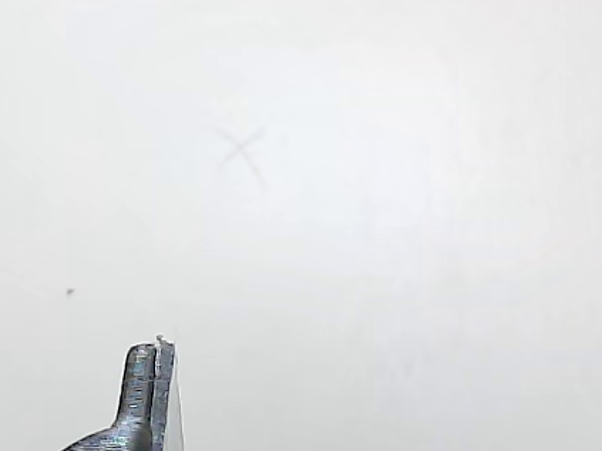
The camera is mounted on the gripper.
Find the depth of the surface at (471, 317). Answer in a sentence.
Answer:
In camera coordinates, the surface at (471, 317) has a depth of 22.6 cm.
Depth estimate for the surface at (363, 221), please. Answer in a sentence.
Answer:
The range from the camera to the surface at (363, 221) is 23.2 cm.
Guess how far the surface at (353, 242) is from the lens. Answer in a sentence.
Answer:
From where the picture was taken, the surface at (353, 242) is about 23.0 cm away.
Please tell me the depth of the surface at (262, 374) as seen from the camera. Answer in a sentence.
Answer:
The distance between the lens and the surface at (262, 374) is 21.7 cm.
